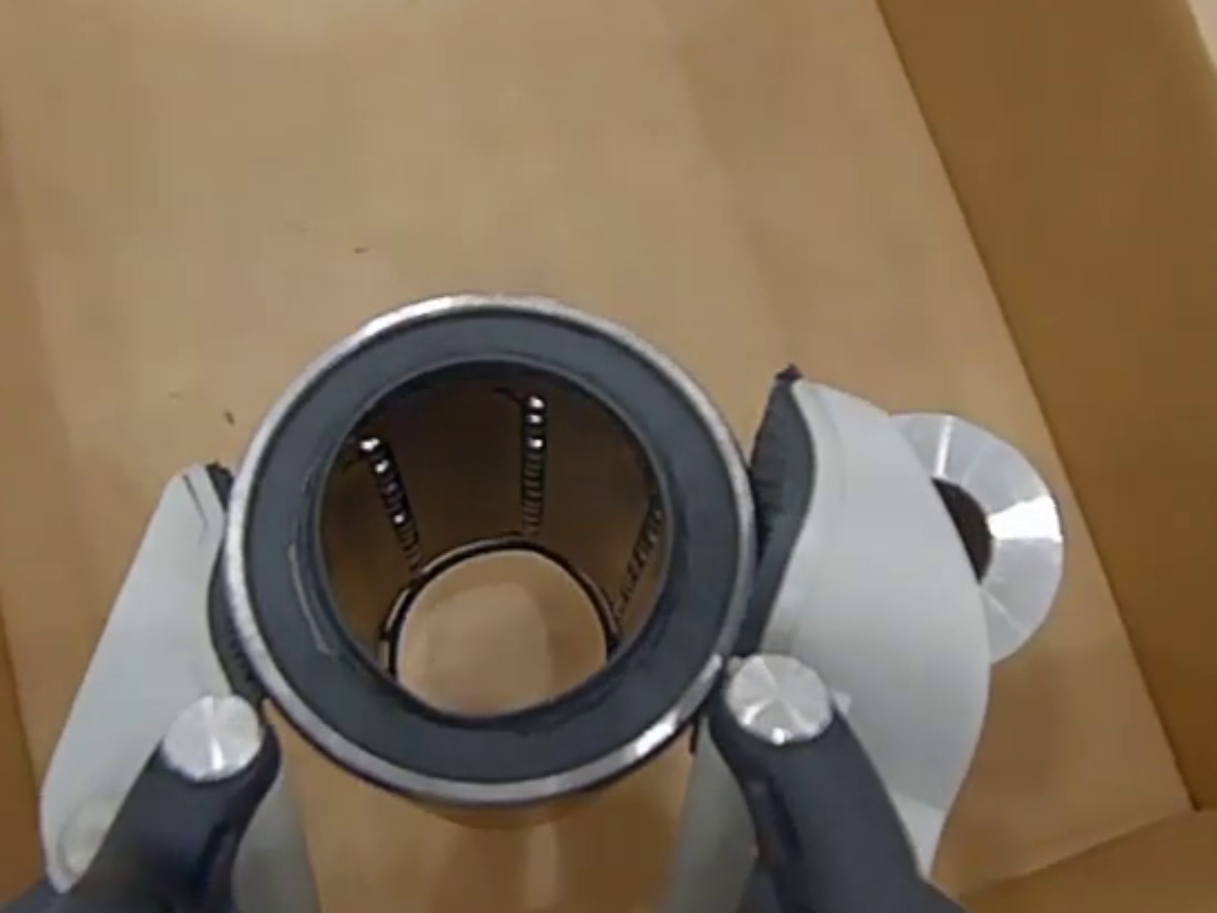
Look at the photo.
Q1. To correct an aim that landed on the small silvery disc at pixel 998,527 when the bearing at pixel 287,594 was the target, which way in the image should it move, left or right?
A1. left

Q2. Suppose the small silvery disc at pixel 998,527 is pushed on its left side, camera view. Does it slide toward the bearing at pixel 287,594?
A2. no

